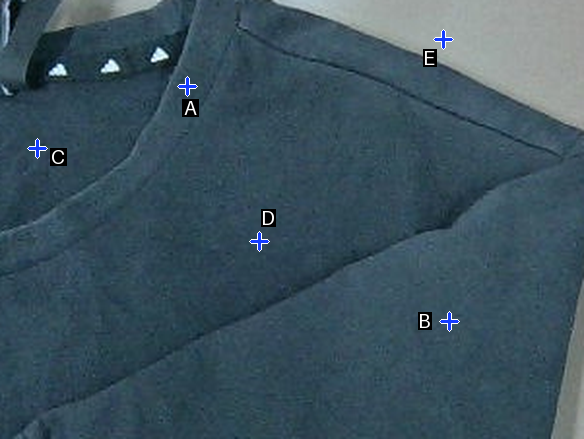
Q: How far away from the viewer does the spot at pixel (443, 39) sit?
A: Around 324mm.
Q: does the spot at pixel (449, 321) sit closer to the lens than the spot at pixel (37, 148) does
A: Yes.
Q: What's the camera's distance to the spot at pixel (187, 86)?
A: Around 333mm.
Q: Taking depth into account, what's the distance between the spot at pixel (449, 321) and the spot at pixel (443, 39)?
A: Around 104mm.
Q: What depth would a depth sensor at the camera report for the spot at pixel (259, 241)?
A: Around 314mm.
